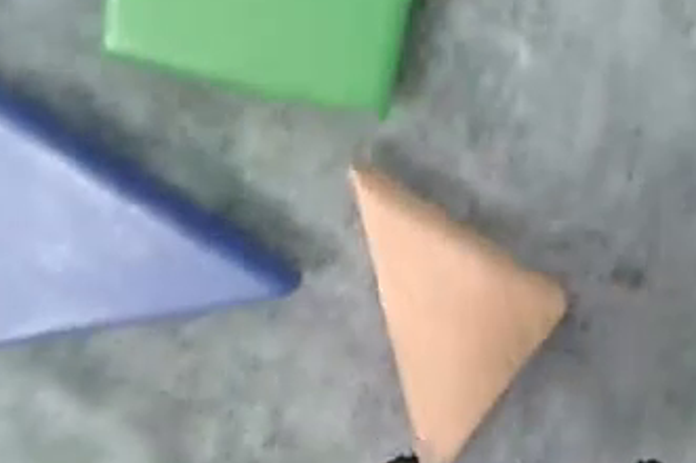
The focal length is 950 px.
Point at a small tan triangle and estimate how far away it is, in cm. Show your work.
Position in the image: (457, 310)
Endpoints: (388, 330), (562, 288)
Apparent span = √((562 − 388)² + (330 − 288)²) = 179 px
True span ≈ 2.4 cm
Depth = focal length × true span / apparent span = 950 × 2.4 / 179 = 12.7 cm
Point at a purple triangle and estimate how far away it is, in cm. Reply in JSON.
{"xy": [38, 234], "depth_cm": 12.5}
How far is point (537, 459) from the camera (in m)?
0.14
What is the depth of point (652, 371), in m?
0.14
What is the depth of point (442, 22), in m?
0.12
